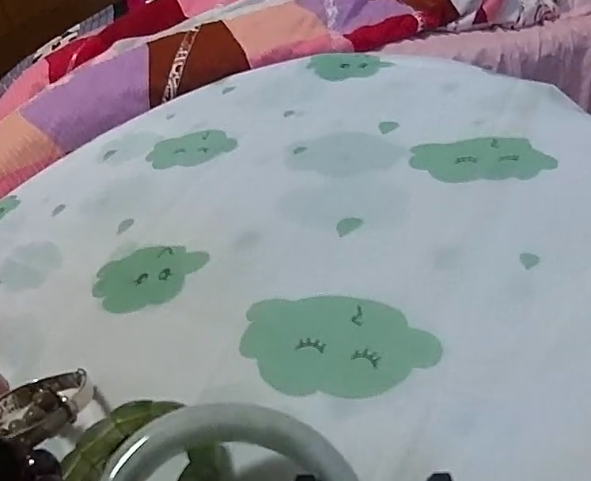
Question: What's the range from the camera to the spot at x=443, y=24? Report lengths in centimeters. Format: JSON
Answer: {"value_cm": 95.3}

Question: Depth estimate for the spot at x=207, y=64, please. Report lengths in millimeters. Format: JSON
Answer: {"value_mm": 838}

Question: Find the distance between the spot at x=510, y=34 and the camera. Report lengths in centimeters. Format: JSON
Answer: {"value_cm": 93.6}

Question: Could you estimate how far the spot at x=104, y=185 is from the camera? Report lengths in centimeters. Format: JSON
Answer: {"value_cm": 32.1}

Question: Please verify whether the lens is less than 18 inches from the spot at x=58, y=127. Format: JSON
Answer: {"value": false}

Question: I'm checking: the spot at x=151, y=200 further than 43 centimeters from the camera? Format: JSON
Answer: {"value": false}

